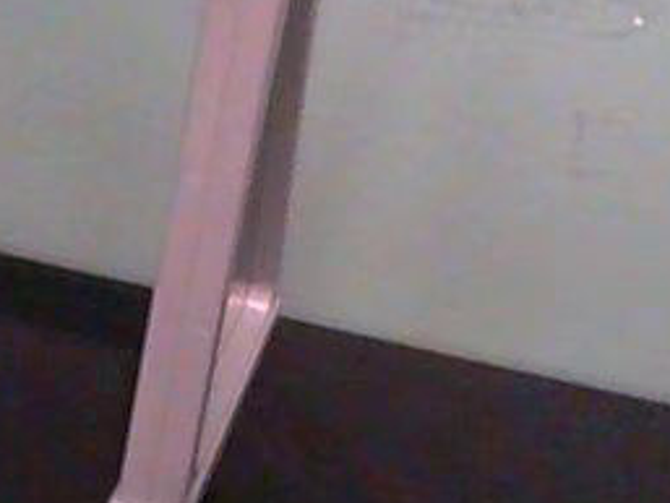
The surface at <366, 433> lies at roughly 0.40 meters from the camera.
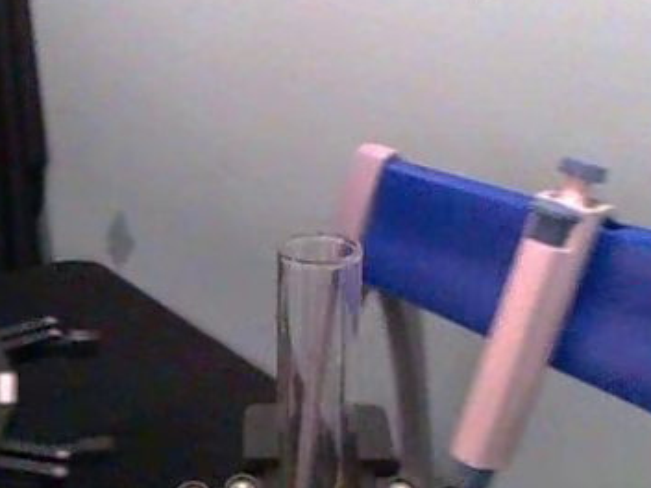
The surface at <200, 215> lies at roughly 0.73 meters from the camera.
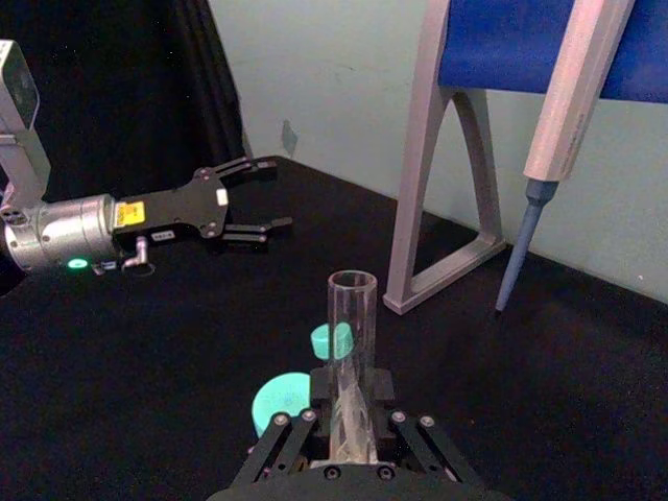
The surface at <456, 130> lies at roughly 0.48 meters from the camera.
